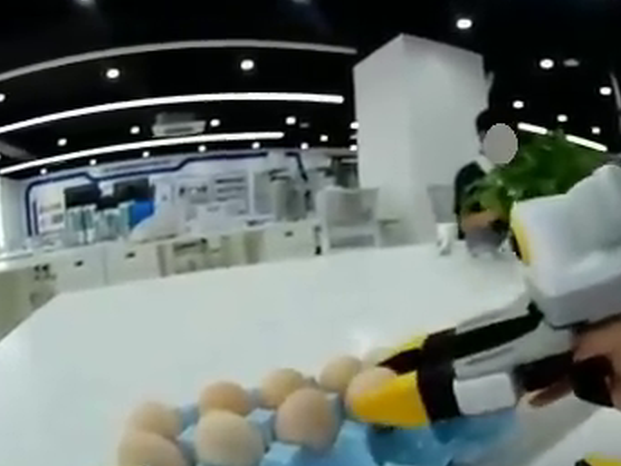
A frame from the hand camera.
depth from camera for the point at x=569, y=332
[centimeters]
15.9 centimeters
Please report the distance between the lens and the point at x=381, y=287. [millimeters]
751 millimeters
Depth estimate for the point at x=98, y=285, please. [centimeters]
241.0 centimeters
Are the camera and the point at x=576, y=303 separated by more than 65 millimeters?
yep
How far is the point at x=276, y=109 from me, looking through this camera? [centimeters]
593.1 centimeters
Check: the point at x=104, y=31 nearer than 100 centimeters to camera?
nope
